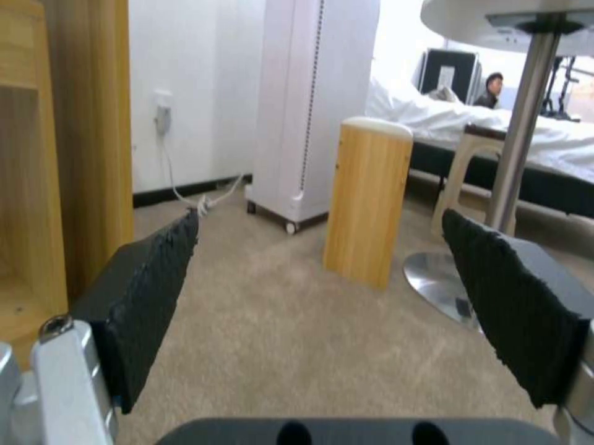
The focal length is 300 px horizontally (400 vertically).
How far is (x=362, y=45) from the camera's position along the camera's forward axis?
1.497 meters

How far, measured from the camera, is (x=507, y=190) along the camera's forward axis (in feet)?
3.296

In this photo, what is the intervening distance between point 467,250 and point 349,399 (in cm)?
63.0

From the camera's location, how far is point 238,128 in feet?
5.783

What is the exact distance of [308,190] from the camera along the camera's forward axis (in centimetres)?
133.9

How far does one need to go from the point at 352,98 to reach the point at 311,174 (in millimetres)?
417

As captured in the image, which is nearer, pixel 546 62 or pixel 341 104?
pixel 546 62

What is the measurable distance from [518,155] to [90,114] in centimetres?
118.2

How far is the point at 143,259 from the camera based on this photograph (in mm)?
91

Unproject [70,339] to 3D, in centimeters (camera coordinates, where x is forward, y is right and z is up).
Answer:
(6.8, -5.2, -2.0)

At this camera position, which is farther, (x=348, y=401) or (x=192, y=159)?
(x=192, y=159)

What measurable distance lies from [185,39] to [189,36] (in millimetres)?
24

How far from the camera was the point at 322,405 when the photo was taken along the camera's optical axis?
642 millimetres

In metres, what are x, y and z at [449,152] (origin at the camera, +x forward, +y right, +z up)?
(2.061, 1.035, 0.350)

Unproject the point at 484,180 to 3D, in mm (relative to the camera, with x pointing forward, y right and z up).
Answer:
(1677, 1041, 168)

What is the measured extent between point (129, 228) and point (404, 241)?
1.246 m

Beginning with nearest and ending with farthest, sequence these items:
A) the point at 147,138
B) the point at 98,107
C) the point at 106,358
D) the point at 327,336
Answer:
the point at 106,358
the point at 98,107
the point at 327,336
the point at 147,138

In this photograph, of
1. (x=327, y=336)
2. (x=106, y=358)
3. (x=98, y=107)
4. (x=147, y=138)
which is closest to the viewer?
(x=106, y=358)

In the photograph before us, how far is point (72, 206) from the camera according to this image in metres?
0.647

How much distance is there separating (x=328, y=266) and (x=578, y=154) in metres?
1.710

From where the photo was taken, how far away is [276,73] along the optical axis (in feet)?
4.202

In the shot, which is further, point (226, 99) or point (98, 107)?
point (226, 99)

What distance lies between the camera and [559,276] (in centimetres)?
8.1
